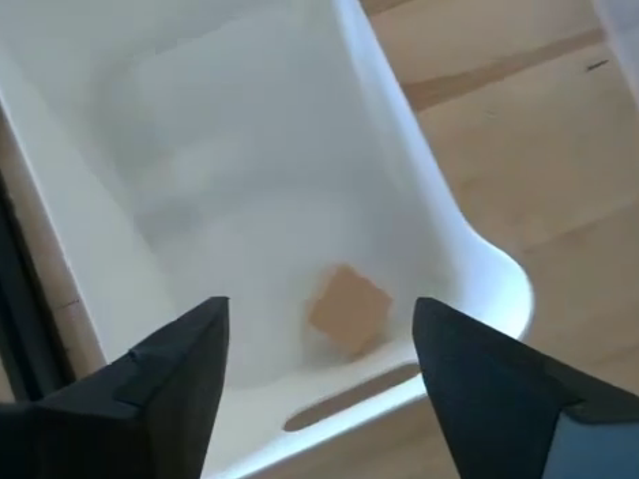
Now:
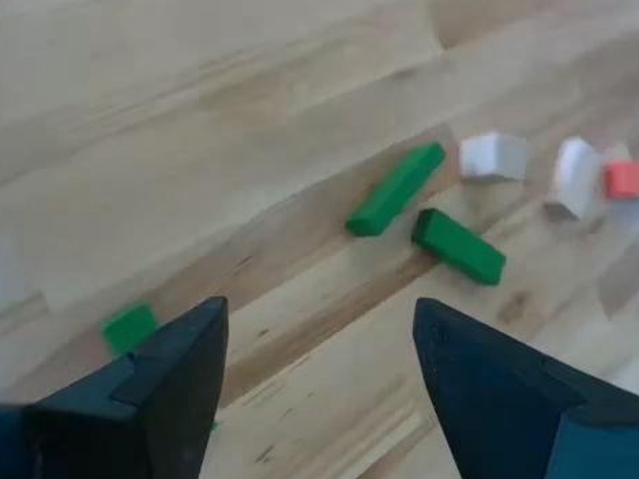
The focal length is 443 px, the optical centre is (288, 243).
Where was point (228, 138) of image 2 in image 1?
out of view
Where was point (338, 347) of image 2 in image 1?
out of view
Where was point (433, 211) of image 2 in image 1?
out of view
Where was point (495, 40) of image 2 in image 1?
out of view
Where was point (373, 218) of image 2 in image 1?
out of view
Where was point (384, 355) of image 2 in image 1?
out of view
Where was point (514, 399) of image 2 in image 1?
on the gripper
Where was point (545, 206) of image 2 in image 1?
out of view
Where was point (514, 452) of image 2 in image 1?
on the gripper
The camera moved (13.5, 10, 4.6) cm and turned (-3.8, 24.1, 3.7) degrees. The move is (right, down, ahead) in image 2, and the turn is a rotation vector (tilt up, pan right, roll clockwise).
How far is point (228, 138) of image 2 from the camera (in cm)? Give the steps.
Same point in image 1: out of view, so can't triangulate
Depth by eye ≈ 24.7 cm
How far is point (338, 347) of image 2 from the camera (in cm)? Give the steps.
Same point in image 1: out of view, so can't triangulate
Depth by eye ≈ 27.3 cm
